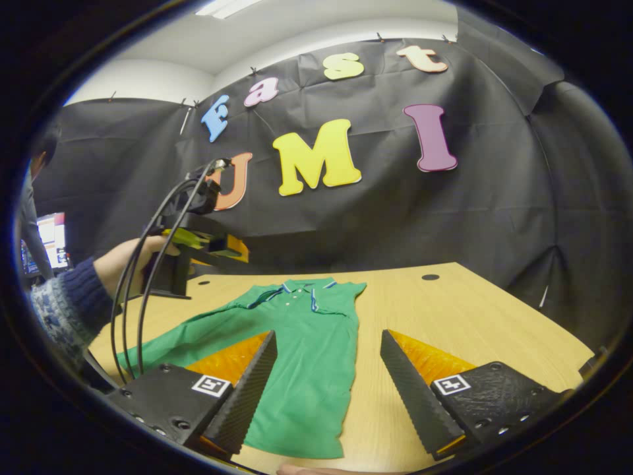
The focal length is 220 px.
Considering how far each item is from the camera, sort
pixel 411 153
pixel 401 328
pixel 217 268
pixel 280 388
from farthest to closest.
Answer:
1. pixel 217 268
2. pixel 411 153
3. pixel 401 328
4. pixel 280 388

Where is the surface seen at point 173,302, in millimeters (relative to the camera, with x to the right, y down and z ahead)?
(-477, 237, 549)

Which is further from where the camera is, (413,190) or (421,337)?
(413,190)

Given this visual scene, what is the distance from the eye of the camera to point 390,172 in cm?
67.4

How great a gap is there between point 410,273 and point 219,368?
639mm

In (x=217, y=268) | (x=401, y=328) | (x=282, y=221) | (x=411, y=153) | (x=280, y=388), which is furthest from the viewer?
(x=217, y=268)

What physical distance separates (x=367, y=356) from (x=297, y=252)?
62.7 centimetres

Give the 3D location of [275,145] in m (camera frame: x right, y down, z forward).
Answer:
(-0.184, -0.462, 0.844)

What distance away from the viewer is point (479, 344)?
207mm

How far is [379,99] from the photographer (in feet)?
2.16

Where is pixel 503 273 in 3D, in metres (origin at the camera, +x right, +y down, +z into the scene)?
(0.661, 0.140, 0.516)

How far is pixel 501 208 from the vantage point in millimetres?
519

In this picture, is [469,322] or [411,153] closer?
[469,322]

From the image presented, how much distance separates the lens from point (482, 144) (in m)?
0.51

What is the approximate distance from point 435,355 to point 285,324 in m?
0.36

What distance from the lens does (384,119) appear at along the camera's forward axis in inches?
26.02

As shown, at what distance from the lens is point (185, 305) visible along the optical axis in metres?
0.53

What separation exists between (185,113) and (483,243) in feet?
6.45

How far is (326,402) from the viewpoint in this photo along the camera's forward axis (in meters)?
0.17

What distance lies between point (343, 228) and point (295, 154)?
40.4cm

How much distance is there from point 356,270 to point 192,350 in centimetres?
64.3

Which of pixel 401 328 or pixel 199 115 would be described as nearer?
pixel 401 328

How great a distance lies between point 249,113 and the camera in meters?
0.89
